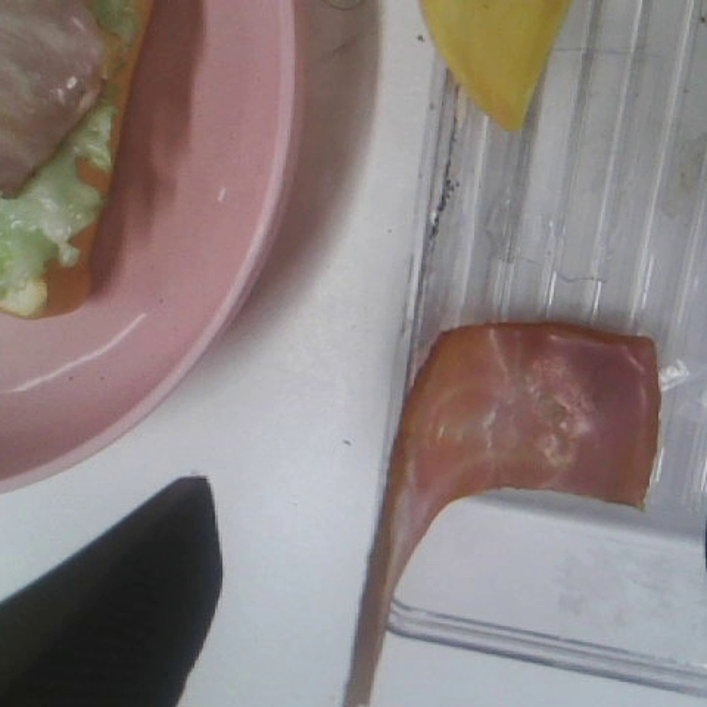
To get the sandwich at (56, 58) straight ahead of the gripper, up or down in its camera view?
up

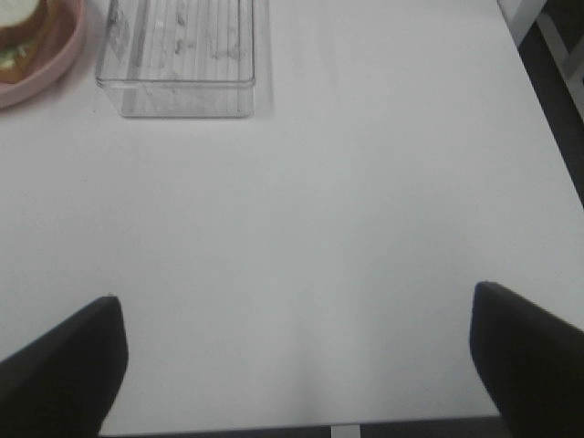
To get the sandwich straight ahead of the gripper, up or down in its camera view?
up

